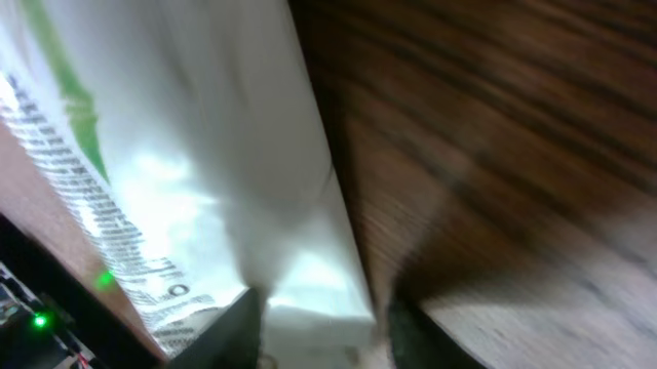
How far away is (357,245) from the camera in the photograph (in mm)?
91

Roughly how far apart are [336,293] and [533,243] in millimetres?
50

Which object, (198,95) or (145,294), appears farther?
(145,294)

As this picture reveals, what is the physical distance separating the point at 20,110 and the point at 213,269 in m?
0.053

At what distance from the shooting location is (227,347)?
6.2 centimetres

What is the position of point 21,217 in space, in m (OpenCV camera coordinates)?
(-0.283, 0.032, 0.307)

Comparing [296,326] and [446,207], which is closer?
[446,207]

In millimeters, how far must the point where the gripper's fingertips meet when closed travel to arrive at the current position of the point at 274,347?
26

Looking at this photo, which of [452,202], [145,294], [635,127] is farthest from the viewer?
[145,294]

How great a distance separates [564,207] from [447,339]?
33mm

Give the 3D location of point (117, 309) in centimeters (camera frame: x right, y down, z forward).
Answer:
(-17.7, 10.7, 28.1)

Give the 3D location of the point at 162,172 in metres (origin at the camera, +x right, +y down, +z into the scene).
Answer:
(-0.035, -0.002, 0.072)

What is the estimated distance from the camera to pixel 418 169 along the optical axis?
0.234ft

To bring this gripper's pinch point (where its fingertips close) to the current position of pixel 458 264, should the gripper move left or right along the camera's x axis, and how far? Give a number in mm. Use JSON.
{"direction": "right", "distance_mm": 31}

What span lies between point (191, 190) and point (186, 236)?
14 millimetres

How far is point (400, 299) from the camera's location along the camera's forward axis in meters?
0.085

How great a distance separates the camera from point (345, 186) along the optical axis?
0.084 metres

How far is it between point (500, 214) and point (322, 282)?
0.047 meters

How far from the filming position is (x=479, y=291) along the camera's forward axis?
0.078 m

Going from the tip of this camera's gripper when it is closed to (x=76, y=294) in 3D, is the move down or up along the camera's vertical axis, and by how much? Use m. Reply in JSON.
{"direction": "down", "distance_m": 0.071}

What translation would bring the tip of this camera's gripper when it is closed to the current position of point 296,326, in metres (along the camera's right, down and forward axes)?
(-0.009, 0.008, 0.005)

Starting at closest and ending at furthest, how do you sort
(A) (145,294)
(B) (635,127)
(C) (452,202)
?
(B) (635,127) < (C) (452,202) < (A) (145,294)

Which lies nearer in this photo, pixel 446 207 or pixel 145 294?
pixel 446 207

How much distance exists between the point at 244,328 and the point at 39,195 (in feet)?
0.822

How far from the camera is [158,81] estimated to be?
0.196 feet

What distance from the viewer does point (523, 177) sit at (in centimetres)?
6.1

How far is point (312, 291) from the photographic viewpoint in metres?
0.092
